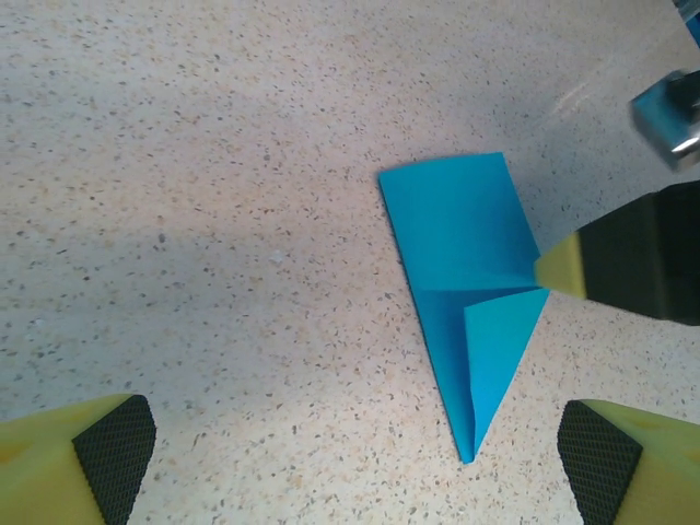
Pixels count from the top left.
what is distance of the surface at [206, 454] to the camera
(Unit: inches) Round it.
8 in.
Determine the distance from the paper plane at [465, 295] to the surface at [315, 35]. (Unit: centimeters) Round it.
23 cm.
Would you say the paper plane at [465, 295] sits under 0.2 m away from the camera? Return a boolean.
False
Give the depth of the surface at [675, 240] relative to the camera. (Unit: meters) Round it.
0.20 m.
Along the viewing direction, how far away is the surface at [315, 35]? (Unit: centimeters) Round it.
33 cm.
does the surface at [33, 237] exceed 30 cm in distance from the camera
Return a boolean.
False
